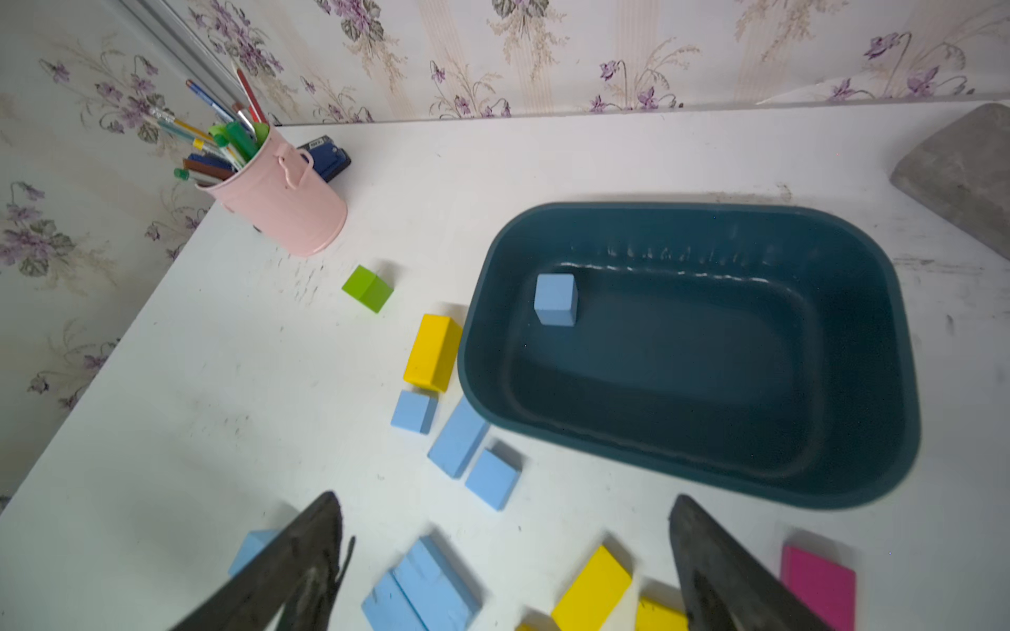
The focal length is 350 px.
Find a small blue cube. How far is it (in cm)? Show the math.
Position in the image: (413, 411)
Endpoints: (396, 404), (434, 416)
Span in the image = sqrt((434 - 396)^2 + (416 - 404)^2) = 40 px
True span: about 3.4 cm
Distance = focal length * true span / span in the image = 350 * 3.4 / 40 = 29.8 cm
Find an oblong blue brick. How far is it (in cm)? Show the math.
Position in the image: (458, 437)
Endpoints: (443, 428), (477, 449)
Span in the image = sqrt((477 - 443)^2 + (449 - 428)^2) = 40 px
True span: about 3.1 cm
Distance = focal length * true span / span in the image = 350 * 3.1 / 40 = 27.1 cm
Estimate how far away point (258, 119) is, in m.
0.35
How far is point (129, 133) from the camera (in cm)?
50.6
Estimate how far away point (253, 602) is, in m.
0.06
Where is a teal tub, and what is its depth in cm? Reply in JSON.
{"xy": [852, 382], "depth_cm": 20.8}
